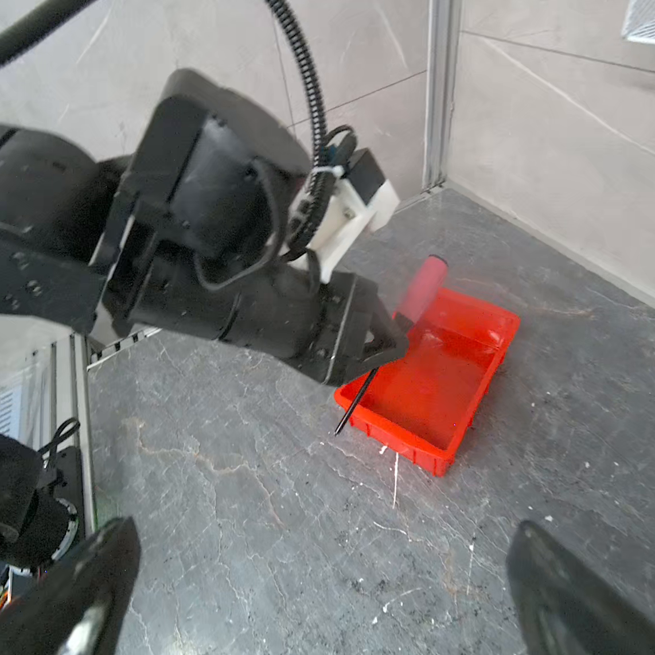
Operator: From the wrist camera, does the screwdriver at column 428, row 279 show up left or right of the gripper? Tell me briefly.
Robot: The answer is right.
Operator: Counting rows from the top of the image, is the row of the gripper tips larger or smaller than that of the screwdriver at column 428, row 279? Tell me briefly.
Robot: The row number is larger for the gripper tips.
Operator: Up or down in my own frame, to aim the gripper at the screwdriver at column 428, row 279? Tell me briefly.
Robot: The gripper should go down.
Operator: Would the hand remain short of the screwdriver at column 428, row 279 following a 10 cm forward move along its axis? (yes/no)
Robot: Yes
